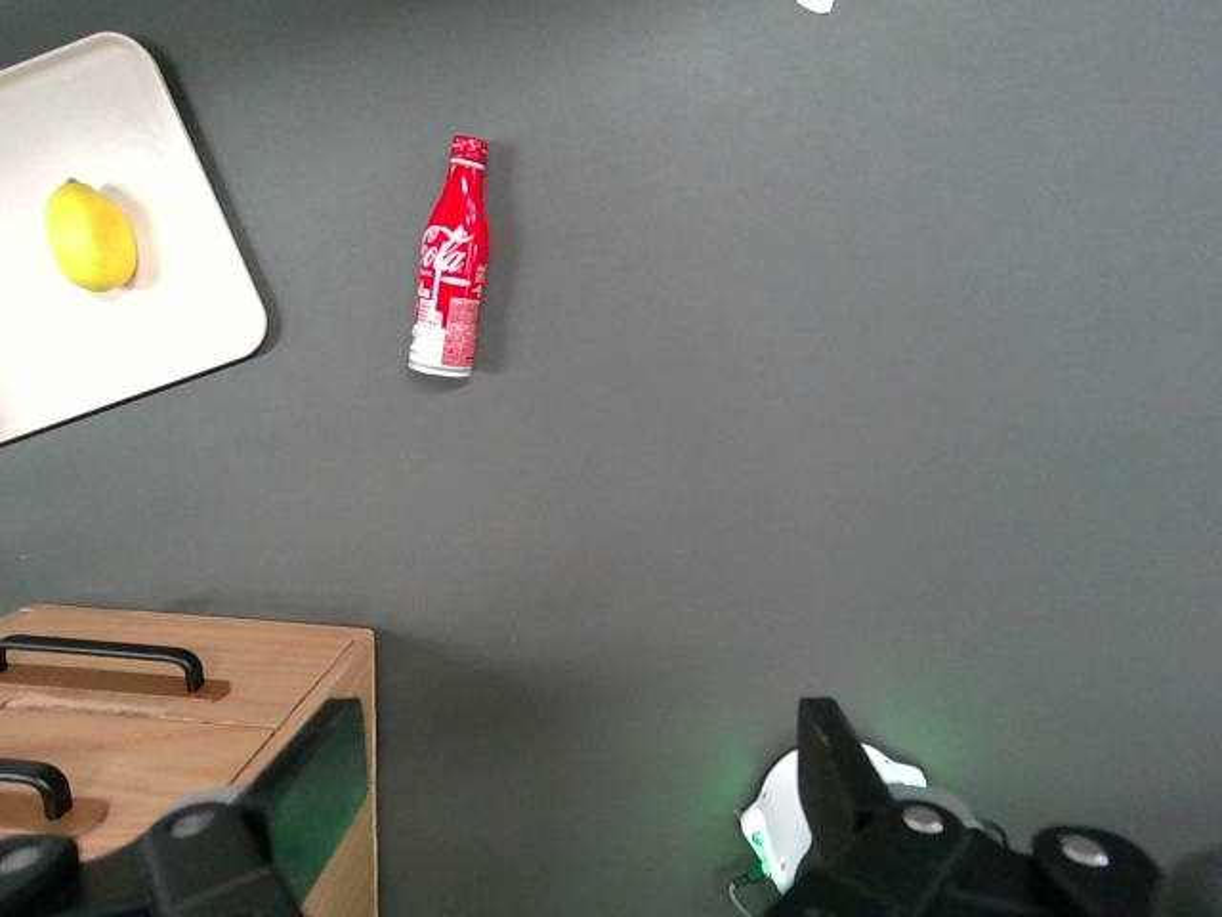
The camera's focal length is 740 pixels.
From the camera's view, to reach the yellow lemon, which way must the bottle travel horizontally?
left
If the gripper fingers can only open to 34 mm, is the bottle too wide to fit between them? Answer yes or no.
yes
